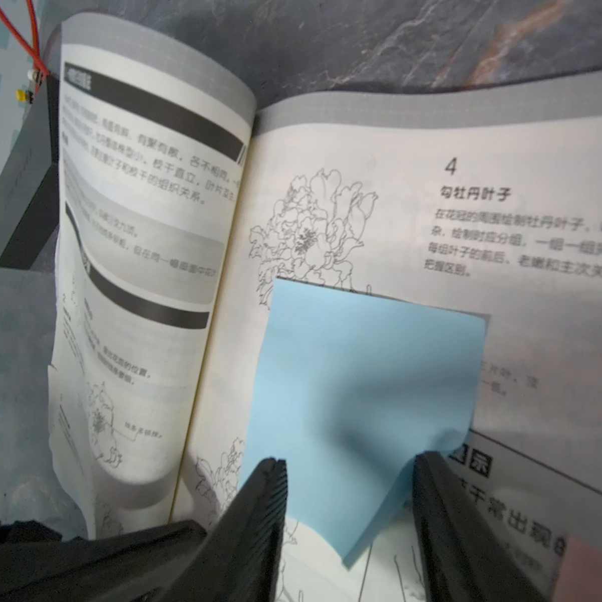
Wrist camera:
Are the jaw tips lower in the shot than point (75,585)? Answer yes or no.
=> no
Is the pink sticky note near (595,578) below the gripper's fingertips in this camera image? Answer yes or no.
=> yes
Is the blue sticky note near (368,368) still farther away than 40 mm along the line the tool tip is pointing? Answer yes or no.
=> no
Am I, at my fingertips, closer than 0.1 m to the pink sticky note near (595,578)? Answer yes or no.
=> yes
